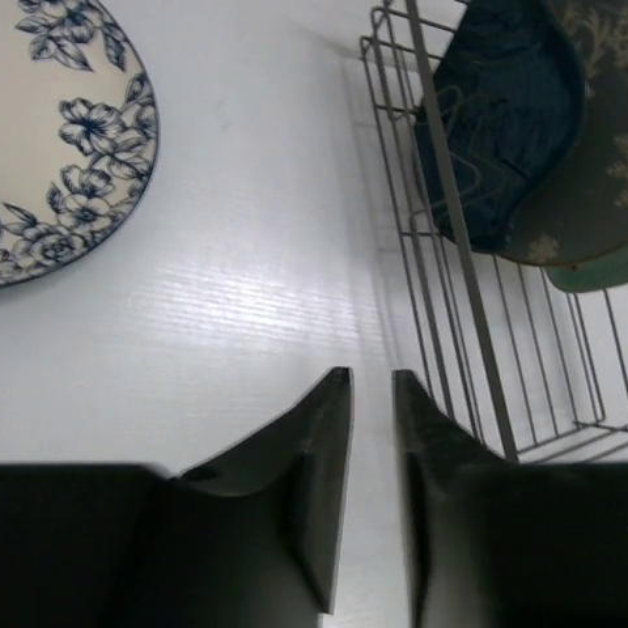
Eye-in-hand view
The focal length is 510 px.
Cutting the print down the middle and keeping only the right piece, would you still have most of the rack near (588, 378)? Yes.
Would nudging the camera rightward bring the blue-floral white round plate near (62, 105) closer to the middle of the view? No.
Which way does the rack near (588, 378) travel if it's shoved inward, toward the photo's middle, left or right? Left.
